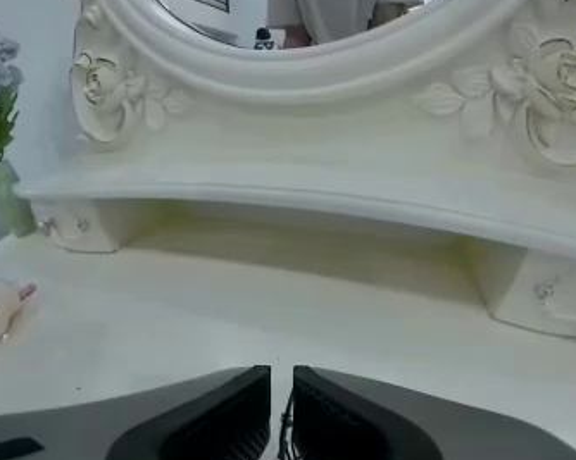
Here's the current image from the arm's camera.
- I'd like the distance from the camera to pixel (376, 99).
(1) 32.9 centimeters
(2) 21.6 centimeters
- 2
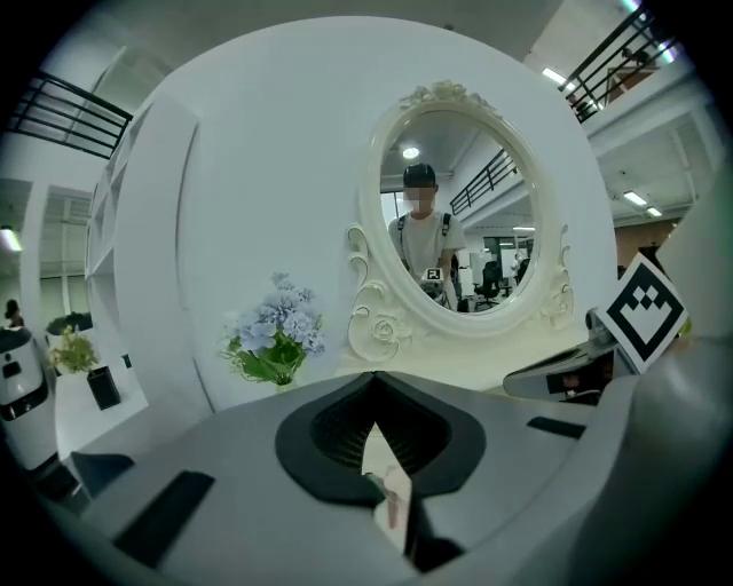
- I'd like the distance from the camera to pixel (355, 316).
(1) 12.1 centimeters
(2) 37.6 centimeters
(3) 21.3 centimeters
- 2
